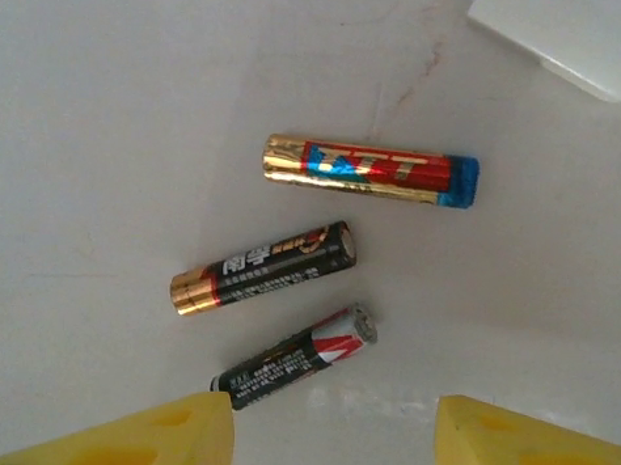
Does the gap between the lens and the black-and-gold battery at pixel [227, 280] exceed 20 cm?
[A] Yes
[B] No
B

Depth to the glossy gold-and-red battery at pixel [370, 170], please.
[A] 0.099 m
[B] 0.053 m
A

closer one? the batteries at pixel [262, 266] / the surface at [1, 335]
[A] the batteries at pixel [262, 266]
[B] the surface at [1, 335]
A

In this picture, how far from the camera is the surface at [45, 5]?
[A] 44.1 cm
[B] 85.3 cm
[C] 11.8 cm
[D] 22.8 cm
C

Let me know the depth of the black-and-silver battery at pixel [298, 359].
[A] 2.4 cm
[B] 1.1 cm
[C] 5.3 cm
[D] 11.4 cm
D

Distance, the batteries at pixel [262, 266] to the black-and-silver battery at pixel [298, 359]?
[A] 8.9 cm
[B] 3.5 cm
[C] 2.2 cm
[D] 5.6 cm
C

